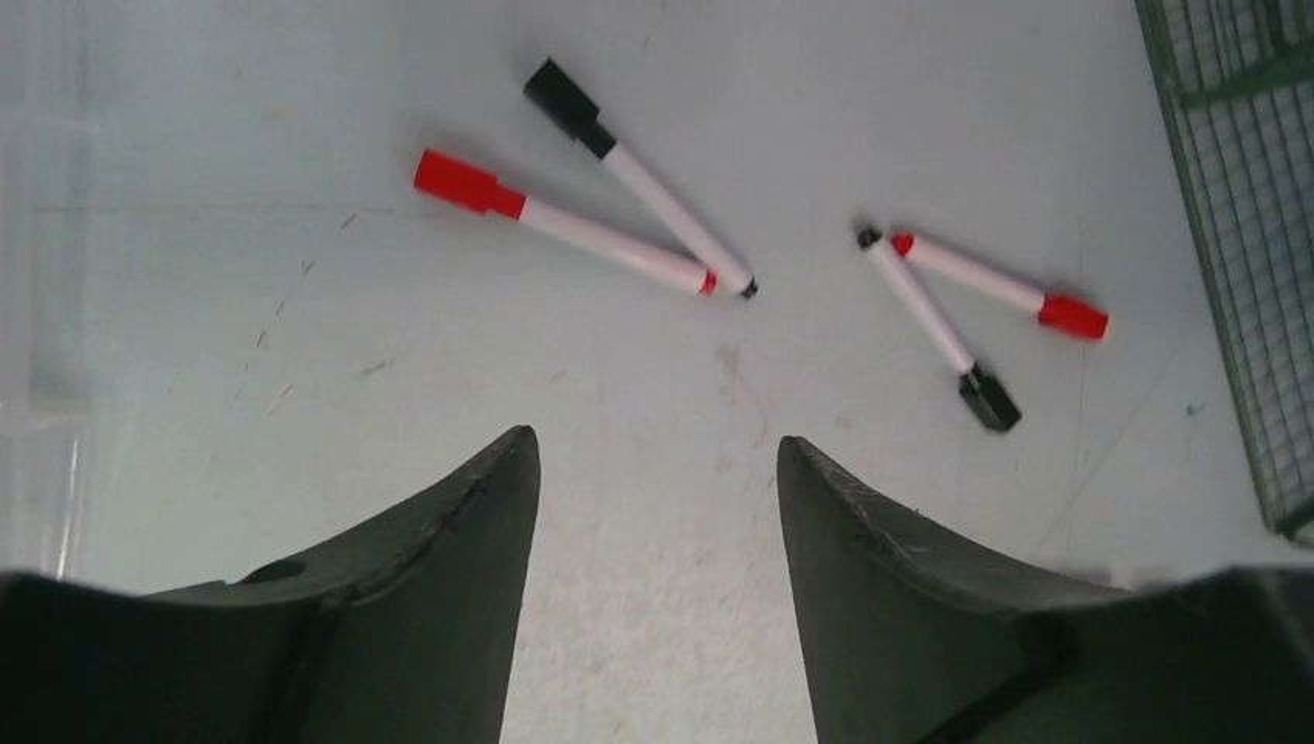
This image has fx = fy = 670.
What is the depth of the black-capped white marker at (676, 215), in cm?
22.5
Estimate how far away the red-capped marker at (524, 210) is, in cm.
22.2
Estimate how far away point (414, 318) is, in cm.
22.0
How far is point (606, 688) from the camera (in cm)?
25.5
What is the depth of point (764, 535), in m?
0.264
